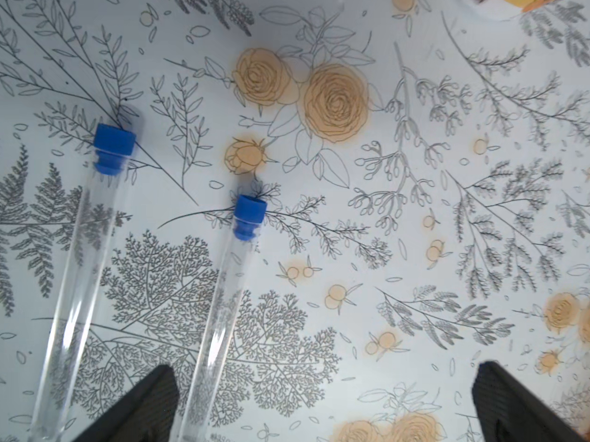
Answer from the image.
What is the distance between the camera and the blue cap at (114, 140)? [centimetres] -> 14 centimetres
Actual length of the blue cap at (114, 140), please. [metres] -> 0.02 metres
